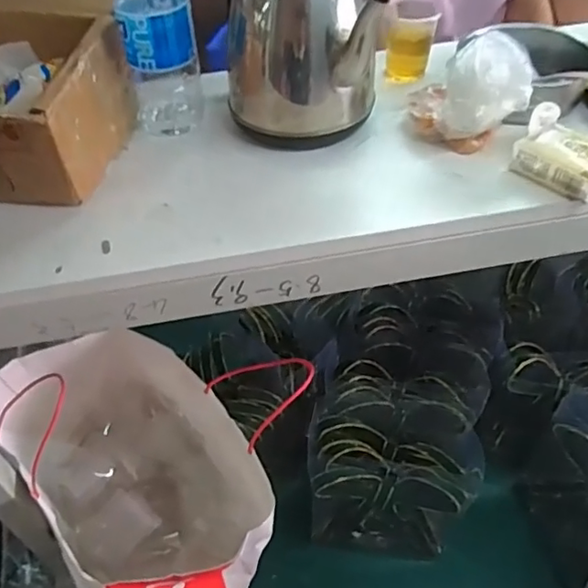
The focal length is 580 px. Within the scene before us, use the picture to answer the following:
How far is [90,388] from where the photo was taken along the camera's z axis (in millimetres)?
776

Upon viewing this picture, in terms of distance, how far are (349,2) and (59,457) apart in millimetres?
635

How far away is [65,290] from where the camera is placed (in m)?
0.435

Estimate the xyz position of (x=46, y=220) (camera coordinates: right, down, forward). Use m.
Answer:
(-0.199, -0.054, 0.467)

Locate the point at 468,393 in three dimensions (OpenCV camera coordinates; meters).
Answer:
(0.222, 0.133, 0.732)

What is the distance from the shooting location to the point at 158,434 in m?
0.807

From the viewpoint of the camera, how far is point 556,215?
491 millimetres

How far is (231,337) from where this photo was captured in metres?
0.810

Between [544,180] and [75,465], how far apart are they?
0.662 metres

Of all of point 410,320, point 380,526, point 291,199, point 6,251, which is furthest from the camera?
point 410,320

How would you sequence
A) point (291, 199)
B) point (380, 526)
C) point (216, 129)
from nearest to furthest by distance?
point (291, 199) → point (216, 129) → point (380, 526)

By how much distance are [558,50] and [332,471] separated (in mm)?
478

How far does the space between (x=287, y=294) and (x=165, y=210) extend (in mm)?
124

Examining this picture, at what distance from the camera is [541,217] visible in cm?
49.2

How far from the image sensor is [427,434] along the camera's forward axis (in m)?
0.737

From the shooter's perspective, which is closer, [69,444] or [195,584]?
[195,584]

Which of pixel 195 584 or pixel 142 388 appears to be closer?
pixel 195 584

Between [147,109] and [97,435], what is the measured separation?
1.460 ft

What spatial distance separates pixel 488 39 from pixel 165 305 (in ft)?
1.098

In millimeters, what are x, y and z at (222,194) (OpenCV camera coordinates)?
(-64, -82, 521)

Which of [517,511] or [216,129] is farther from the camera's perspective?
[517,511]

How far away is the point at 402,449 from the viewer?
70.6cm

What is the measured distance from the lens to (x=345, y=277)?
486 millimetres
